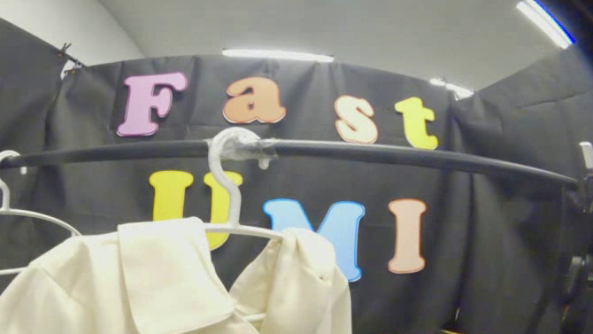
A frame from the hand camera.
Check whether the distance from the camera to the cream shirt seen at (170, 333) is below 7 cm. No
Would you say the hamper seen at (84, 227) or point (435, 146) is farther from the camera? The camera can't see the hamper from here.
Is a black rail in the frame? Yes
